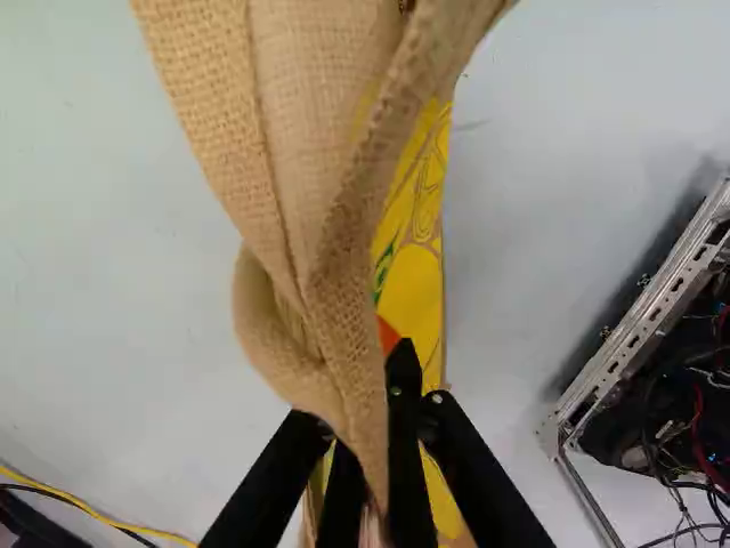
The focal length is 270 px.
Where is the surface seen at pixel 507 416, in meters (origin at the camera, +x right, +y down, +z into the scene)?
(0.274, 0.275, 0.570)

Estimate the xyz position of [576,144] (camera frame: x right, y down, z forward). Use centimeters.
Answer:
(28.1, -19.7, 38.0)

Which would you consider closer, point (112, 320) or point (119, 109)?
point (119, 109)

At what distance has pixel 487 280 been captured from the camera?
0.458m

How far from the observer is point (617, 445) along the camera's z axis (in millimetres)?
420

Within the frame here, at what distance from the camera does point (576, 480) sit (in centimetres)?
57.2

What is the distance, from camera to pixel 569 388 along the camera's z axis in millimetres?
481

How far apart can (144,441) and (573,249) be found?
0.934 metres

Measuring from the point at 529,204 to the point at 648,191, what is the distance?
0.176 metres

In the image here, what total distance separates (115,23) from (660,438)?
3.111 feet

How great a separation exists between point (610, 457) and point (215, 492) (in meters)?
0.828

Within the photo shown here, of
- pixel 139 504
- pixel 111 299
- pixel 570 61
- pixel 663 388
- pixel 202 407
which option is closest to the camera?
pixel 570 61

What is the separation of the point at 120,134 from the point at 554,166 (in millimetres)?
621

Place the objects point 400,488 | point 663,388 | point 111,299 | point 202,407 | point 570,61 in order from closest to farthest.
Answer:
point 400,488, point 570,61, point 663,388, point 111,299, point 202,407

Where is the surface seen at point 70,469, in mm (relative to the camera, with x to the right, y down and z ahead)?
(-758, 459, 636)

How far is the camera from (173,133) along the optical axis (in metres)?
0.377

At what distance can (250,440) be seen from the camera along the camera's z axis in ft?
1.911

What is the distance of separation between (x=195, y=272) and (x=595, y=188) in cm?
63.7

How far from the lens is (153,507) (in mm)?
677

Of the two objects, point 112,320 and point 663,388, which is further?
point 112,320

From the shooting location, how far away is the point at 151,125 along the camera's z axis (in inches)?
14.70

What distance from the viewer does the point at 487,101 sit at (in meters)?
0.361

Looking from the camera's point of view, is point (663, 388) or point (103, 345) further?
point (103, 345)
